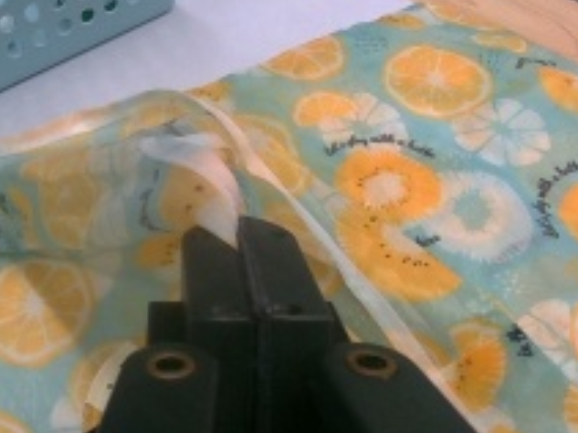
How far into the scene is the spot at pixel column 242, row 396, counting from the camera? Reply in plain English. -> Close to 0.083 metres.
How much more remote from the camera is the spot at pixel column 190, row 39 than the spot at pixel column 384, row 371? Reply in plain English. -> 0.265 metres more distance.
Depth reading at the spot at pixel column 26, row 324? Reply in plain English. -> It's 0.220 metres away.
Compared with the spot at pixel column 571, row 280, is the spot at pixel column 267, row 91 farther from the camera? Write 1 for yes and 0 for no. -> 1
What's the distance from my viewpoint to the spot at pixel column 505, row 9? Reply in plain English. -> About 0.403 metres from the camera.
